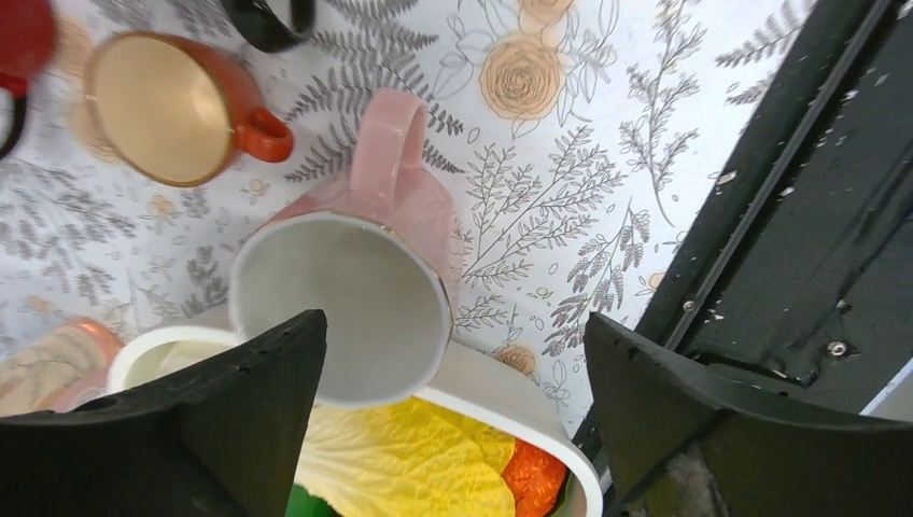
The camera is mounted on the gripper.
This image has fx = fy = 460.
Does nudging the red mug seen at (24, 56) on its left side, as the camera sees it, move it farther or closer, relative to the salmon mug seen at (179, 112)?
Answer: closer
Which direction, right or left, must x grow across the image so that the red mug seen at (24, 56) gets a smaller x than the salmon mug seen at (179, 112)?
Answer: right
